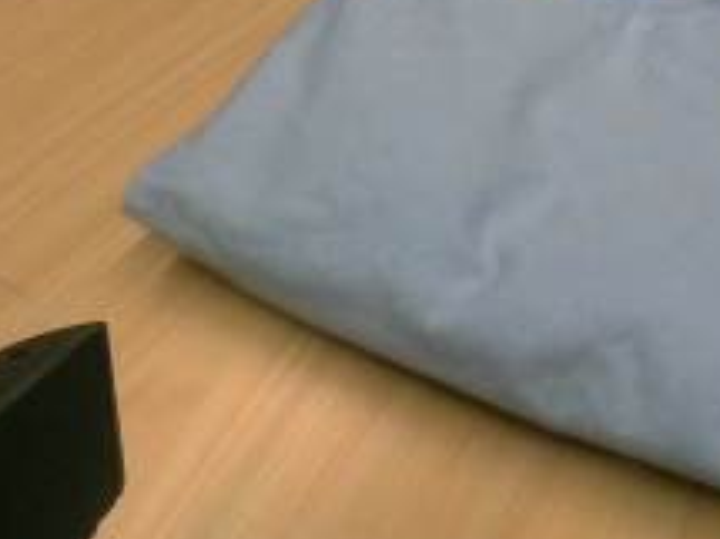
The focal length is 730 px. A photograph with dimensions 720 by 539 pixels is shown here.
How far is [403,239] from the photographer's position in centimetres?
20.3

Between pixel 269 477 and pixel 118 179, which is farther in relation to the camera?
pixel 118 179

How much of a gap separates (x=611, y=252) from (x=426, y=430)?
0.07 m

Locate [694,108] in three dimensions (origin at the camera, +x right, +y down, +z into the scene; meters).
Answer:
(0.119, -0.057, 0.252)

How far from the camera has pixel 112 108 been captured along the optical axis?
323 mm

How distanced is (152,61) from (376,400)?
8.62 inches

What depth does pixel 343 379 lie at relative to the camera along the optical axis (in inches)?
8.42

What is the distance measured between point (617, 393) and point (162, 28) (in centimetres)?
29.3

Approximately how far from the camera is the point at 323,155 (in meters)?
0.22

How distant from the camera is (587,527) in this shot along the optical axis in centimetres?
17.5

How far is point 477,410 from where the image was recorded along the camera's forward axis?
0.662 feet

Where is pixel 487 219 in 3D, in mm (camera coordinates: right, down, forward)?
(36, -14, 205)

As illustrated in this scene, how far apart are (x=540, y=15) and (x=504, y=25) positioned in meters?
0.02

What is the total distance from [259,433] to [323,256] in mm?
53

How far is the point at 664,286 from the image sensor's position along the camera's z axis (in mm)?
189

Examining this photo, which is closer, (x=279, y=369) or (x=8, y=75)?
(x=279, y=369)

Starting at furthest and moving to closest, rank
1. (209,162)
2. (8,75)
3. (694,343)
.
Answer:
1. (8,75)
2. (209,162)
3. (694,343)

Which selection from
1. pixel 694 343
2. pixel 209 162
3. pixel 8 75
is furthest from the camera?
pixel 8 75

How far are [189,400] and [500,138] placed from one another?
0.12 meters

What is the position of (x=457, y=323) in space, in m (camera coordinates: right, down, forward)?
(0.025, 0.014, 0.187)

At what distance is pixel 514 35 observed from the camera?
0.883ft

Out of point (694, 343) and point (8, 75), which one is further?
point (8, 75)

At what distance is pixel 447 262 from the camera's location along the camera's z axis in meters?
0.20
